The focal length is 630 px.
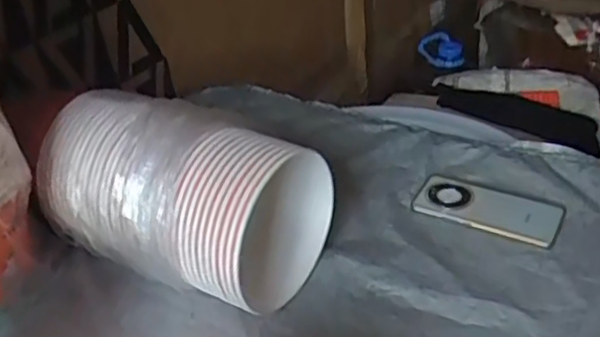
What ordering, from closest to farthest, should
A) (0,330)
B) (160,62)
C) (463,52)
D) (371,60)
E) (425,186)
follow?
1. (0,330)
2. (425,186)
3. (160,62)
4. (371,60)
5. (463,52)

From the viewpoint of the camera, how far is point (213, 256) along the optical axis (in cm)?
56.5

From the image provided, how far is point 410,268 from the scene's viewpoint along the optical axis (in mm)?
658

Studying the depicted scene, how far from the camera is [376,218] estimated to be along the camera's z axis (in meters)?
0.738

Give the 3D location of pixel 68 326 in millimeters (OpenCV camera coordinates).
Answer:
(-227, 155, 618)

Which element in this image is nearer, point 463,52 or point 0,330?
point 0,330

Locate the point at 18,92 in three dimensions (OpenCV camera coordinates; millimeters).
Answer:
(-334, -90, 748)

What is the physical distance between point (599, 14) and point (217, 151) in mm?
1292

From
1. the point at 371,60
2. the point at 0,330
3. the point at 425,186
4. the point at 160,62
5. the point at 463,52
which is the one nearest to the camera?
the point at 0,330

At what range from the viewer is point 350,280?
652mm

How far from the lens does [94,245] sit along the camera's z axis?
0.633m

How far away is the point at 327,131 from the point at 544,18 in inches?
34.91

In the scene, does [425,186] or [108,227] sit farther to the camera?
[425,186]

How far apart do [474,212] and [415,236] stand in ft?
0.266

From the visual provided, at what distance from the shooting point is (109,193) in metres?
0.602

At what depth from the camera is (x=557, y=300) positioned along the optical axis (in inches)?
24.62

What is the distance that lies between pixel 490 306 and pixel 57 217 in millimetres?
452

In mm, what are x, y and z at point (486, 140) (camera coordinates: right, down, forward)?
(263, -40, 891)

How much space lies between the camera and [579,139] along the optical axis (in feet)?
3.980

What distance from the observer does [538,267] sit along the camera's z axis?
67.0cm

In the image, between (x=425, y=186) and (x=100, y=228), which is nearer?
(x=100, y=228)

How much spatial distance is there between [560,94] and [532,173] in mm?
562

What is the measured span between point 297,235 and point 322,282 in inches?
2.16
